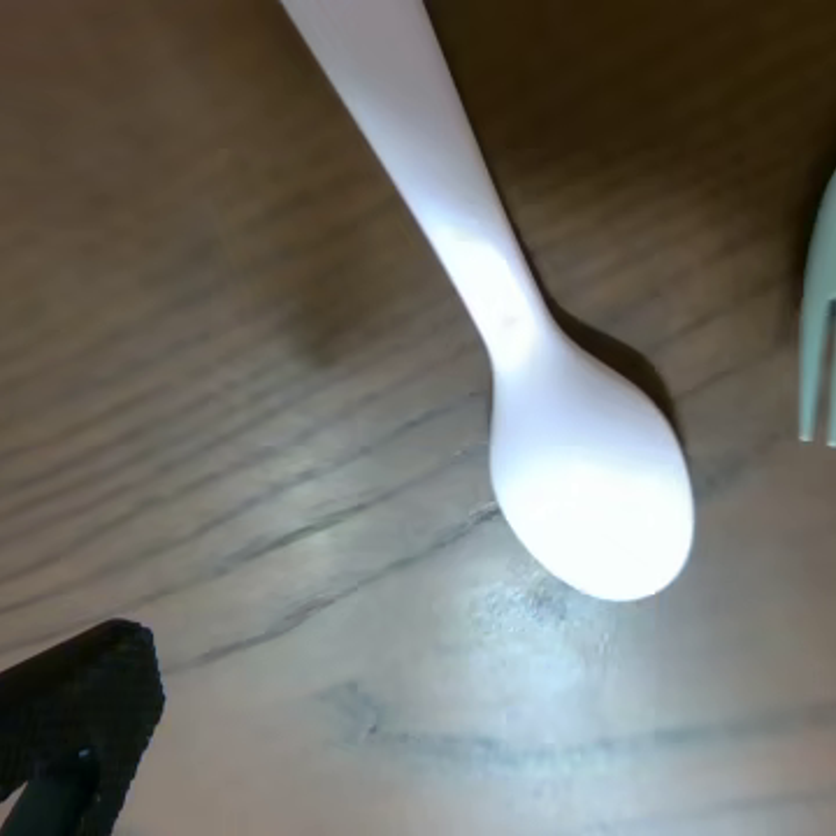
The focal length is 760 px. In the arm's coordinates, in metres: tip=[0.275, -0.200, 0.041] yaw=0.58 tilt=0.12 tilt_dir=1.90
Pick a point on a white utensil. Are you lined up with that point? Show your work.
White utensil: at (591, 484)
Where the gripper would land: (492, 512)
Gap right in the picture ≈ 0.018 m
Gap up in the picture ≈ 0.009 m
Picture right, in the arm's axes = (cos(yaw), sin(yaw)) = (cos(0.58), sin(0.58)) = (0.836, 0.548)
Picture up, in the arm's axes = (-sin(yaw), cos(yaw)) = (-0.548, 0.836)
Move = gap right * picture right + gap up * picture up = 0.018 * (0.836, 0.548) + 0.009 * (-0.548, 0.836) = (0.010, 0.017) m
Goal = tip + move = (0.275, -0.200) + (0.010, 0.017) = (0.285, -0.183) m
Length of the move = sqrt(0.010^2 + 0.017^2) = 0.01972 m
Lined up (within 0.02 m)? 0.01972 < 0.02, so yes
